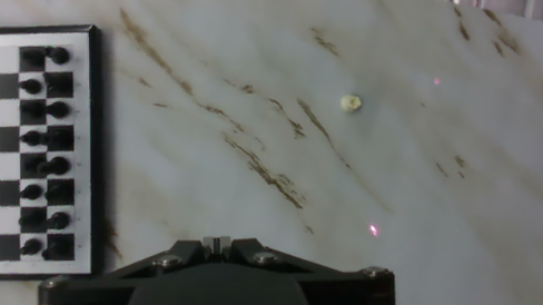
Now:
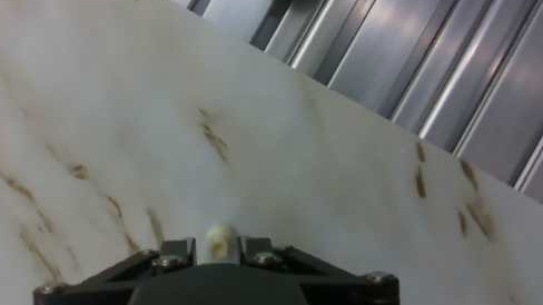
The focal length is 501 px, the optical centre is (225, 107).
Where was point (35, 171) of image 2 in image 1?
[221, 97]
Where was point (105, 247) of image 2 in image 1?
[278, 131]
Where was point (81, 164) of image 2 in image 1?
[248, 84]
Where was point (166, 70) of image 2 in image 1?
[283, 11]
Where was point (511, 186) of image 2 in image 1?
[524, 16]
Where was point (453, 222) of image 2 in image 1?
[492, 49]
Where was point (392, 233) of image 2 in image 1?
[456, 67]
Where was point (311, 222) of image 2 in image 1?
[403, 76]
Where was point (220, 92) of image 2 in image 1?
[321, 14]
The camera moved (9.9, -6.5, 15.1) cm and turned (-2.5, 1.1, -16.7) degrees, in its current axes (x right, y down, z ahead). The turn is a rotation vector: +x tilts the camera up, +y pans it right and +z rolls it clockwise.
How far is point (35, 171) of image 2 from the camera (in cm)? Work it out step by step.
Match in image 1: (221, 97)
Lens distortion: small
Without the rotation = (221, 97) rotated by (2.5, -1.1, 16.7) degrees = (218, 73)
Parallax in x = 218 - 35 = 183 px
Pixels from centre = 218 - 225 = -7 px
Depth = (focal length * move right - pixels from centre * move ahead) / parallax = (501 * 9.9 - (-7) * 15.1) / 183 = (4959.9 - (-105.7)) / 183 = 5065.6 / 183 = 27.7 cm
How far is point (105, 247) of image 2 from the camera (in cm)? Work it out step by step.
Match in image 1: (278, 131)
Lens distortion: small
Without the rotation = (278, 131) rotated by (2.5, -1.1, 16.7) degrees = (262, 122)
Parallax in x = 262 - 105 = 157 px
Pixels from centre = 262 - 225 = 37 px
Depth = (focal length * move right - pixels from centre * move ahead) / parallax = (501 * 9.9 - 37 * 15.1) / 157 = (4959.9 - 558.7) / 157 = 4401.2 / 157 = 28.0 cm
